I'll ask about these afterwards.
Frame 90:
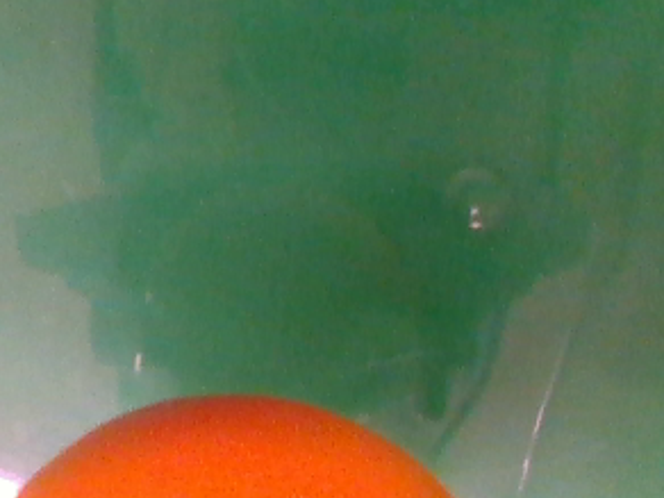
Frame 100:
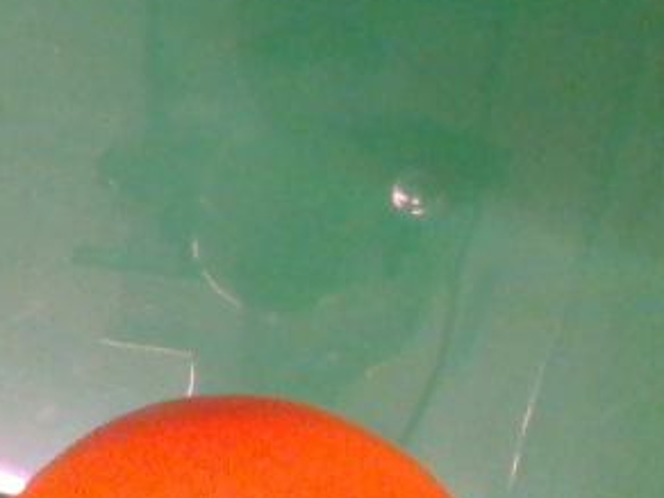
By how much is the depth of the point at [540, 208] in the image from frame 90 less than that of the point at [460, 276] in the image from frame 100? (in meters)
0.075 m
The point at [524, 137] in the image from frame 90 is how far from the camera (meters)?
0.209 m
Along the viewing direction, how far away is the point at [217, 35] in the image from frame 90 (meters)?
0.205 m
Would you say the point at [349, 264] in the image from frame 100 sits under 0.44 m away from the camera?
yep
